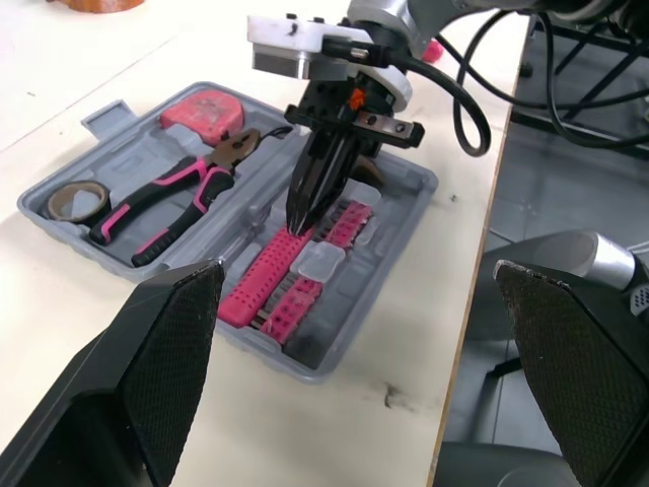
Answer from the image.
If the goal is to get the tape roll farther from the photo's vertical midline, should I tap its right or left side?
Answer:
right
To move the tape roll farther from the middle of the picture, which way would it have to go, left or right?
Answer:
left
